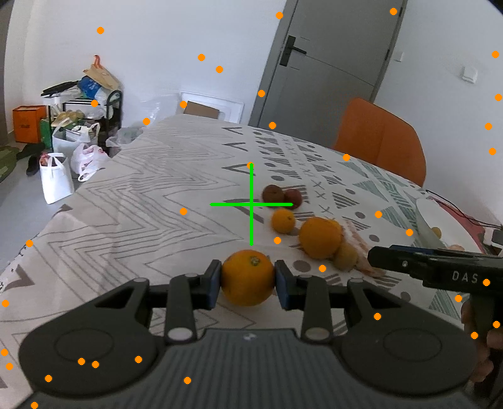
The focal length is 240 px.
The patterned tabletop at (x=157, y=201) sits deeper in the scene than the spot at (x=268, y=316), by 6 cm.
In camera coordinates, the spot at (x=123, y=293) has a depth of 8 cm.
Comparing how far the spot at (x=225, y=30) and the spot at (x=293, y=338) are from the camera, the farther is the spot at (x=225, y=30).
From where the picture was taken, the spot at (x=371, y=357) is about 5 cm away.
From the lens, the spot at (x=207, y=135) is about 39 cm away.
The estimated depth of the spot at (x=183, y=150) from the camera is 33 cm.
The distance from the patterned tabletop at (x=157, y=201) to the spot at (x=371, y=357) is 22 cm.
